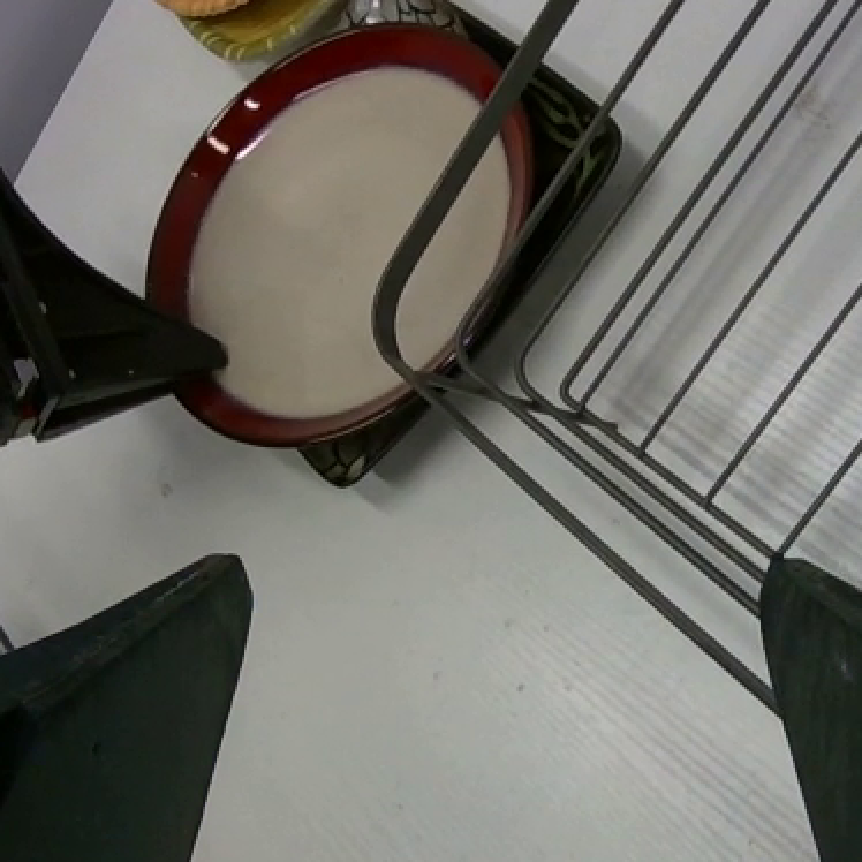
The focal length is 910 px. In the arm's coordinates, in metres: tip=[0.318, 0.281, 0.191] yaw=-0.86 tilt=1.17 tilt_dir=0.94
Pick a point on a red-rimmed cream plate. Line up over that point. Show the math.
Red-rimmed cream plate: at (346, 222)
Going straight down, the gripper lands at: (778, 631)
Error right in the image: about -0.172 m
Error up in the image: about 0.188 m
Image right, in the arm's axes = (cos(yaw), sin(yaw)) = (cos(-0.86), sin(-0.86)) = (0.652, -0.758)
Image up, in the arm's axes = (-sin(yaw), cos(yaw)) = (0.758, 0.652)
Move = error right * image right + error up * image up = -0.172 * (0.652, -0.758) + 0.188 * (0.758, 0.652) = (0.030, 0.253) m
New position = tip + move = (0.318, 0.281) + (0.030, 0.253) = (0.348, 0.534) m
Length of the move = sqrt(0.030^2 + 0.253^2) = 0.255 m
Lined up before moving (within 0.02 m)? 0.255 >= 0.02, so no
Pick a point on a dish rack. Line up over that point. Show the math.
Dish rack: at (508, 102)
Going straight down, the gripper lands at: (778, 631)
Error right in the image: about -0.043 m
Error up in the image: about 0.156 m
Image right, in the arm's axes = (cos(yaw), sin(yaw)) = (cos(-0.86), sin(-0.86)) = (0.652, -0.758)
Image up, in the arm's axes = (-sin(yaw), cos(yaw)) = (0.758, 0.652)
Move = error right * image right + error up * image up = -0.043 * (0.652, -0.758) + 0.156 * (0.758, 0.652) = (0.090, 0.134) m
New position = tip + move = (0.318, 0.281) + (0.090, 0.134) = (0.408, 0.415) m
Length of the move = sqrt(0.090^2 + 0.134^2) = 0.161 m
Lined up before moving (within 0.02 m)? 0.161 >= 0.02, so no
